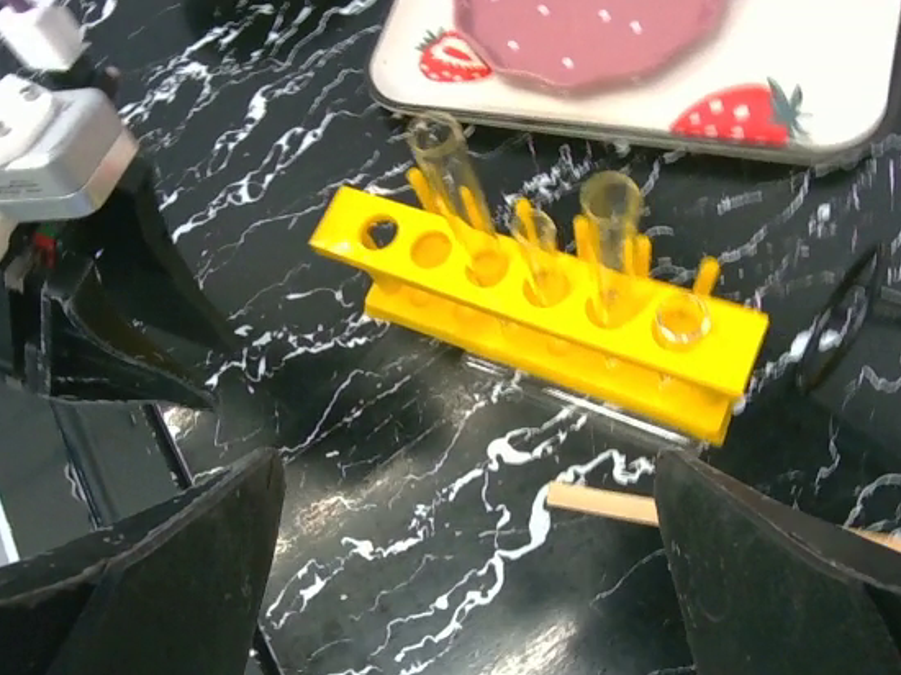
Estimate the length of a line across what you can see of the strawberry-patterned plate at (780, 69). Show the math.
Real size ≈ 34.6 cm
Edge pixels: (369, 72), (895, 72)
Apparent size = 895 - 369 = 526 px
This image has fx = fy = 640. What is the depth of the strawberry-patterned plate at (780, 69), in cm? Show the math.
Distance = focal length × real size / apparent size = 640 × 34.6 / 526 = 42.1 cm
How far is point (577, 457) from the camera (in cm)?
36.9
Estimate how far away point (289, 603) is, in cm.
38.1
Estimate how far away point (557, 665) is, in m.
0.338
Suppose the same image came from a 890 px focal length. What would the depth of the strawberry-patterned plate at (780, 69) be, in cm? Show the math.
Distance = focal length × real size / apparent size = 890 × 34.6 / 526 = 58.5 cm
